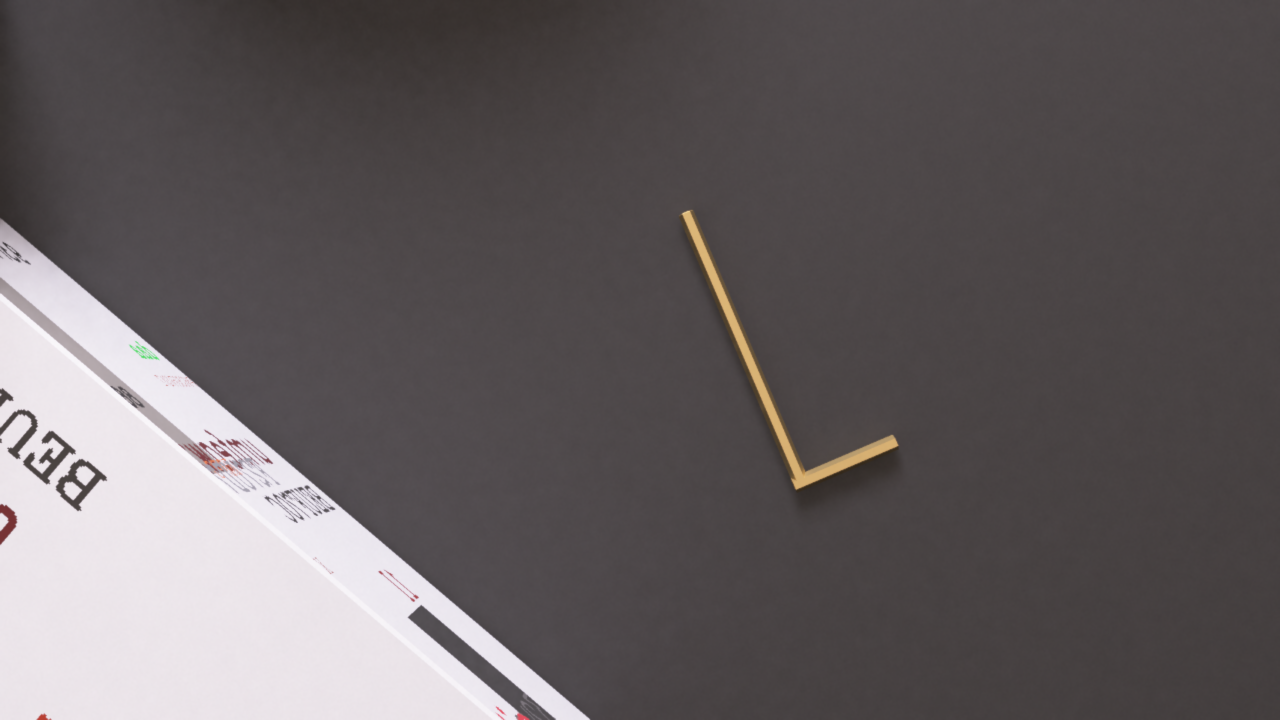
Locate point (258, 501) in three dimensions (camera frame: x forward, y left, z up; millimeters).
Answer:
(362, 72, -27)

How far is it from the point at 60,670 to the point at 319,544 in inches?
2.08

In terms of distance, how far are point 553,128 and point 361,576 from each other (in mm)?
115

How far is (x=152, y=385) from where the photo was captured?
0.386 m

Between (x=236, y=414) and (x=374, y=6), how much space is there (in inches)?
3.81

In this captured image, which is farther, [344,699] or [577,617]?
[577,617]

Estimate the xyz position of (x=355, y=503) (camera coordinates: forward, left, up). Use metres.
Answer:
(0.428, 0.064, -0.032)

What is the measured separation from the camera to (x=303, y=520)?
38.0 cm

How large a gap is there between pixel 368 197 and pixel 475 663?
11.2cm

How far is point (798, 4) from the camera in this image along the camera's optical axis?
1.411 feet

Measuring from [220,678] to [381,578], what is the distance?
4.6 centimetres

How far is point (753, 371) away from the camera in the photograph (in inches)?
16.73

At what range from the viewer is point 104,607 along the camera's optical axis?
0.351 m

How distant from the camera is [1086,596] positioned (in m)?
0.427

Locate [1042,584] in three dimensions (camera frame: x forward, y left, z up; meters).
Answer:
(0.427, -0.090, -0.050)

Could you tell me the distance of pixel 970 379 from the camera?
1.405 feet

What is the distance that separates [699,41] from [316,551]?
0.148 meters

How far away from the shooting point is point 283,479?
40.4cm

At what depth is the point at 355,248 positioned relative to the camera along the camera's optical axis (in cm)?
42.9

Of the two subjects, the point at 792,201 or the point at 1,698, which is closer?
the point at 1,698
